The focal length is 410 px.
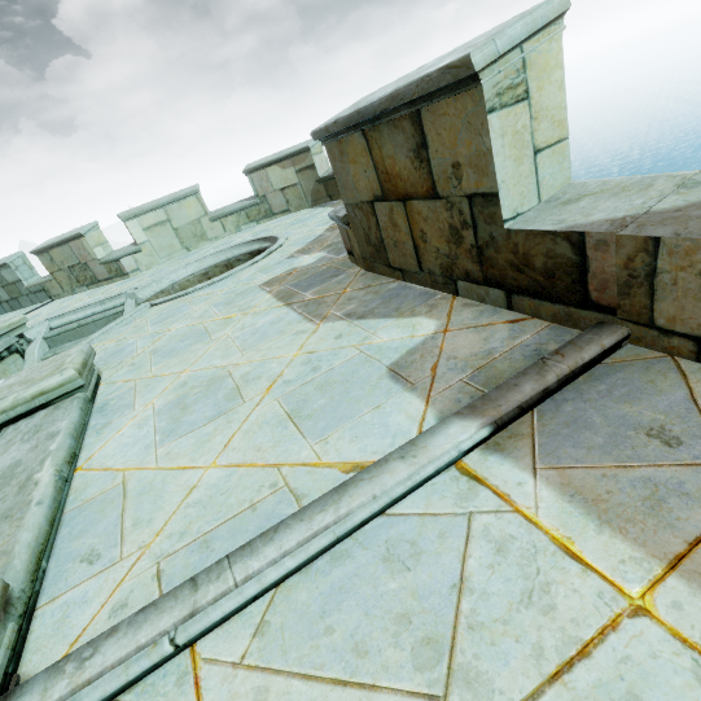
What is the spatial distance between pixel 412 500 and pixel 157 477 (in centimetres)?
165

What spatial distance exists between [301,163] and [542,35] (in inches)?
388

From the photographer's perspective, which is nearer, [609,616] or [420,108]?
[609,616]

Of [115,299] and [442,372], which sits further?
[115,299]

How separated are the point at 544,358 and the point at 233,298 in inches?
178

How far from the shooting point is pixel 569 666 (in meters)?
1.02

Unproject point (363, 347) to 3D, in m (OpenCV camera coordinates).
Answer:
(0.10, -0.01, 3.08)

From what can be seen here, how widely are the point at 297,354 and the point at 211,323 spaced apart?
2.08 meters

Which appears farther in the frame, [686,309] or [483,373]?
[483,373]

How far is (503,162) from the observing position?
238 centimetres

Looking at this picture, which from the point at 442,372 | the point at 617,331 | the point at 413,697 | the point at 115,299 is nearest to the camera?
the point at 413,697

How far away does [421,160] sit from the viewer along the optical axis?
9.62ft

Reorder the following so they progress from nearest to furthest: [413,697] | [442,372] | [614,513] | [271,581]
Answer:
[413,697] → [614,513] → [271,581] → [442,372]

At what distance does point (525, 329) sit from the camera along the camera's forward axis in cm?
253

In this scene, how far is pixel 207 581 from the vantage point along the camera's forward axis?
156 centimetres

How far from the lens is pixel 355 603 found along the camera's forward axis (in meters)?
1.38

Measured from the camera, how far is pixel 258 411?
2.78 m

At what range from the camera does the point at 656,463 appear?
4.75 ft

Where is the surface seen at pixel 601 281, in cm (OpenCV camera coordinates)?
(126, -34, 207)

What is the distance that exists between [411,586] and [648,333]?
1.63 metres

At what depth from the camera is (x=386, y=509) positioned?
1679 mm

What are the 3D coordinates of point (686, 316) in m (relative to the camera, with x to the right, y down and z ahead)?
(1.46, -0.14, 1.76)

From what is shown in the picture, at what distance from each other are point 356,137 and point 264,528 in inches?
123
